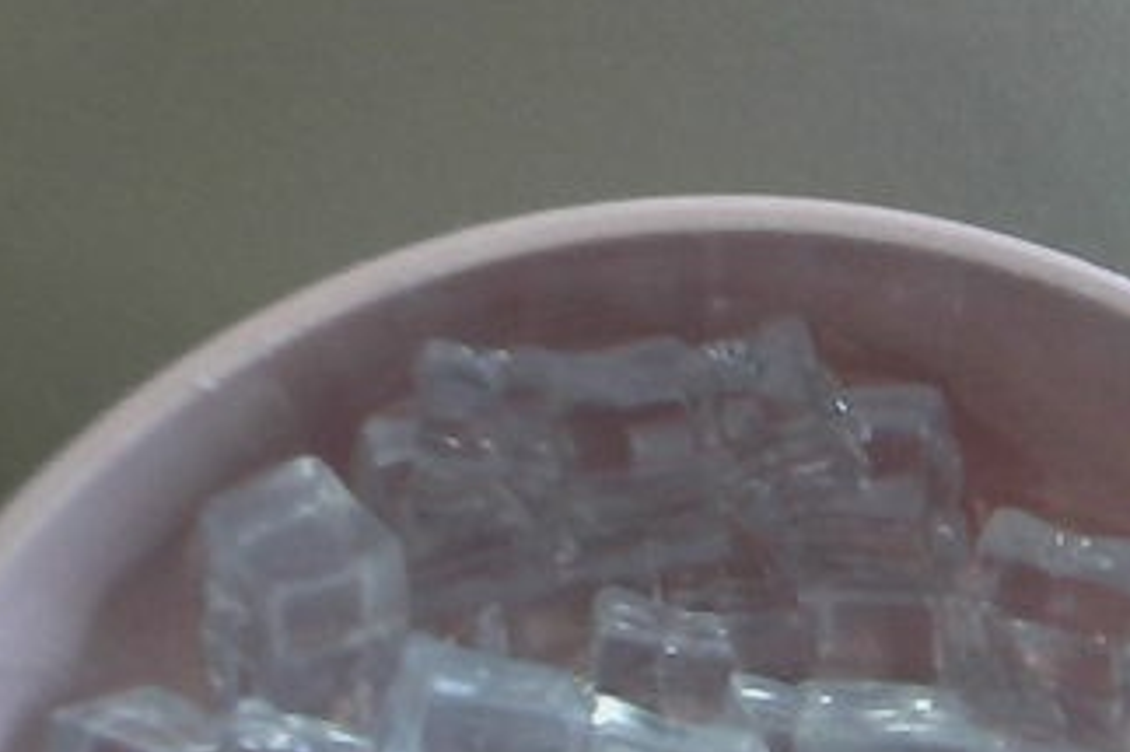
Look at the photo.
After the wrist spins the camera 360 degrees about its viewing axis, where does the ice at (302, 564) appear, left or right? Format: JSON
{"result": "left"}
If this image were displayed normally, would the ice show up on the left or right half? Format: JSON
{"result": "left"}
